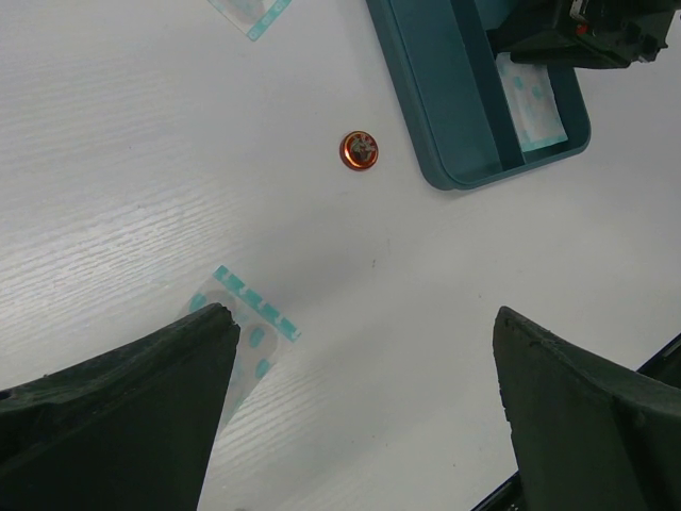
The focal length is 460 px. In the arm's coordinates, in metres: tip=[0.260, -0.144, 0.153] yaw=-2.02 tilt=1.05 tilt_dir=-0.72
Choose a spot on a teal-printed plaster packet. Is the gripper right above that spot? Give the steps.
Teal-printed plaster packet: pixel (268, 334)
Where the gripper would land: (272, 310)
Gap right in the image: about -0.002 m
Gap up in the image: about -0.014 m
Image right, in the arm's axes = (cos(yaw), sin(yaw)) = (cos(-2.02), sin(-2.02)) = (-0.434, -0.901)
Image up, in the arm's axes = (-sin(yaw), cos(yaw)) = (0.901, -0.434)
Move = gap right * image right + gap up * image up = -0.002 * (-0.434, -0.901) + (-0.014) * (0.901, -0.434) = (-0.012, 0.008) m
Target = tip + move = (0.260, -0.144) + (-0.012, 0.008) = (0.248, -0.136) m
Distance to move = sqrt((-0.012)^2 + 0.008^2) = 0.014 m
Lined up (within 0.02 m)? 0.014 < 0.02, so yes
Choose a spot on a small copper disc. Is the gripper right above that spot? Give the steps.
Small copper disc: pixel (359, 151)
Where the gripper would land: (272, 310)
Gap right in the image: about 0.053 m
Gap up in the image: about 0.105 m
Image right, in the arm's axes = (cos(yaw), sin(yaw)) = (cos(-2.02), sin(-2.02)) = (-0.434, -0.901)
Image up, in the arm's axes = (-sin(yaw), cos(yaw)) = (0.901, -0.434)
Move = gap right * image right + gap up * image up = 0.053 * (-0.434, -0.901) + 0.105 * (0.901, -0.434) = (0.072, -0.093) m
Target = tip + move = (0.260, -0.144) + (0.072, -0.093) = (0.332, -0.237) m
Distance to move = sqrt(0.072^2 + (-0.093)^2) = 0.118 m
Lined up (within 0.02 m)? 0.118 >= 0.02, so no
